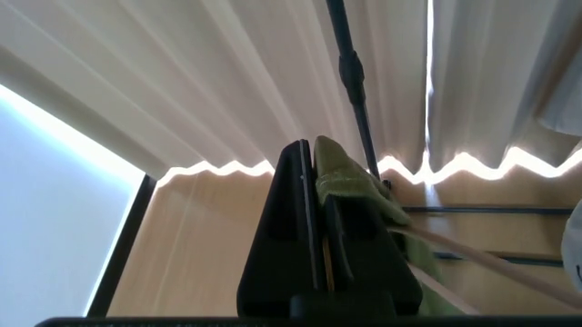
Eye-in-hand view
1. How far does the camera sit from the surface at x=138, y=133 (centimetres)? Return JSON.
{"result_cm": 127.0}
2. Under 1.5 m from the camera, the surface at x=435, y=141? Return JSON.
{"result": true}
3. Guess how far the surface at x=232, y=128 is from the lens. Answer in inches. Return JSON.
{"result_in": 45.0}
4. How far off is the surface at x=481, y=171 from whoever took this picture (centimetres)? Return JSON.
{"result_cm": 108.4}
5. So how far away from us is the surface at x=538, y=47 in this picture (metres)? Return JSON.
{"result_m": 0.601}
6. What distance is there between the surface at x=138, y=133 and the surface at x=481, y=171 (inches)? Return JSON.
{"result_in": 54.3}
